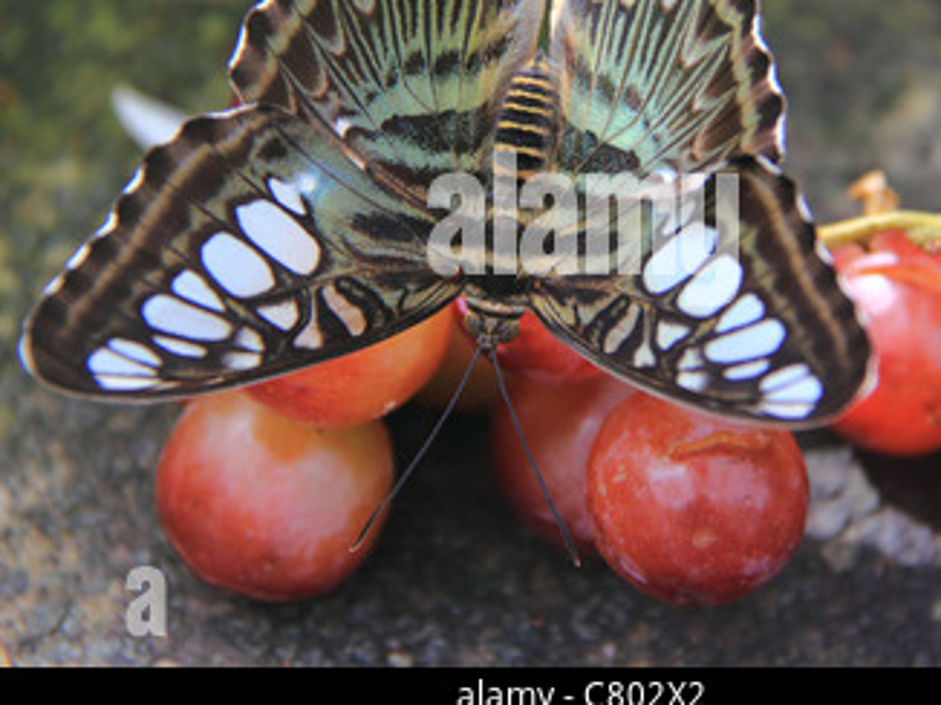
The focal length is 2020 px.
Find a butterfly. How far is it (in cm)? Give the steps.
Position in the image: (483, 117)
Endpoints: (79, 249), (777, 145)
Apparent span = √((777 - 79)² + (249 - 145)²) = 706 px
True span ≈ 6.8 cm
Distance = focal length · true span / apparent span = 2020 · 6.8 / 706 = 19.5 cm
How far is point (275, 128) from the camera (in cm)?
19.3
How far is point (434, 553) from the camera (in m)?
0.212
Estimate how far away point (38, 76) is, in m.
0.247
